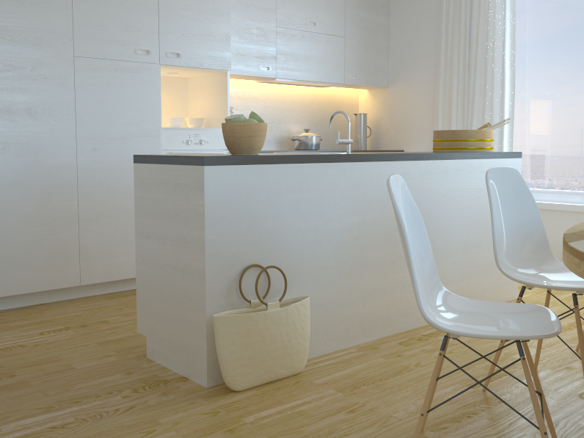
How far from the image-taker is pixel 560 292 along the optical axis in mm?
4425

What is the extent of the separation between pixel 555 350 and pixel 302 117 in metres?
3.50

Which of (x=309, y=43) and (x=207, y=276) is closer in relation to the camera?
(x=207, y=276)

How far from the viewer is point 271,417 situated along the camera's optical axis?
94.4 inches

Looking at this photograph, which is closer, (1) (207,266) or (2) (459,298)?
(2) (459,298)

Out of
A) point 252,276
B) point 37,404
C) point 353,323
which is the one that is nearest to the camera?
point 37,404

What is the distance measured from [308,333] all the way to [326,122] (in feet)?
12.2

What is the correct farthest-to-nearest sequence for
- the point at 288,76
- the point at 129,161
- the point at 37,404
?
the point at 288,76
the point at 129,161
the point at 37,404

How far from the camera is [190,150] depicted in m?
4.64

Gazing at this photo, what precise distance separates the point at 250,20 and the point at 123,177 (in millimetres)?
1719

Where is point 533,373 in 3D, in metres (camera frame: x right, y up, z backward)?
(0.76, -0.49, -2.08)

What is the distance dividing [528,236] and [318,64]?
3269 mm

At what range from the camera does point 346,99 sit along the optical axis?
253 inches

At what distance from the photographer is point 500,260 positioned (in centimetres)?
258

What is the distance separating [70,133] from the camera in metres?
4.03

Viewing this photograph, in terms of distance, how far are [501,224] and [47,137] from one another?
8.95 ft

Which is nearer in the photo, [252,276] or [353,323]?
[252,276]

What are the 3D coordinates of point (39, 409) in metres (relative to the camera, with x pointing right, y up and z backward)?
(-0.95, -0.72, -2.46)

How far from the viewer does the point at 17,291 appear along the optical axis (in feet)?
12.8

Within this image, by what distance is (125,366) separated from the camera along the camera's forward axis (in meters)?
2.94

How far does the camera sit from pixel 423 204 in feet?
11.5

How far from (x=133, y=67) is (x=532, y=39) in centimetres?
316

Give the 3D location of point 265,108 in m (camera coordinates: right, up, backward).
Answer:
(-0.23, 0.99, -5.77)
